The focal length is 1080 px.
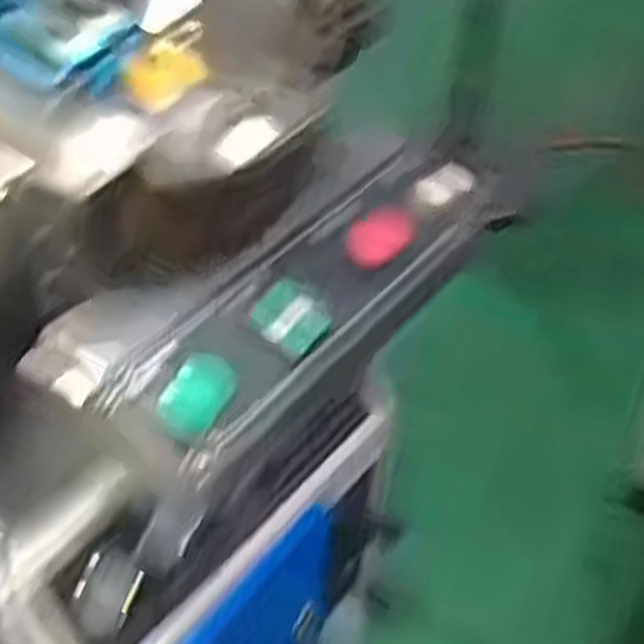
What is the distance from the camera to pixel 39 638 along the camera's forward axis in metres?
0.821

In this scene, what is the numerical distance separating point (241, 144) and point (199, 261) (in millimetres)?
98

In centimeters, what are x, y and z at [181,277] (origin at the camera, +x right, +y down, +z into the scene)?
(-11.0, -3.5, 83.9)

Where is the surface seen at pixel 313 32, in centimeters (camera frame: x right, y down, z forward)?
(-0.8, -23.2, 86.9)

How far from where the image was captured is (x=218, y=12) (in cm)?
91.8

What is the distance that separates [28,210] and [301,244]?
10.12 inches

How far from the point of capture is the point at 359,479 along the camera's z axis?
3.833ft

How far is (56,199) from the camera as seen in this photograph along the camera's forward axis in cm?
73.6

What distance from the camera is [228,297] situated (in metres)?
0.845

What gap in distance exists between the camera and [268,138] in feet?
2.770

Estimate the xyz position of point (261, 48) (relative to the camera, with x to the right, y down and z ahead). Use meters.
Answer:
(-0.052, -0.234, 0.925)

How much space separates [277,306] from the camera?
836 mm

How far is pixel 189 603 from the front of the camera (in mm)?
964

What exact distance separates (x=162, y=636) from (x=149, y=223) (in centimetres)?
37.1

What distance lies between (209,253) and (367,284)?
0.570 feet

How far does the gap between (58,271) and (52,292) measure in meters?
0.025

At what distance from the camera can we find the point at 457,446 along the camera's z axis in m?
2.007

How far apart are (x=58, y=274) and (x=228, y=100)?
0.597 ft
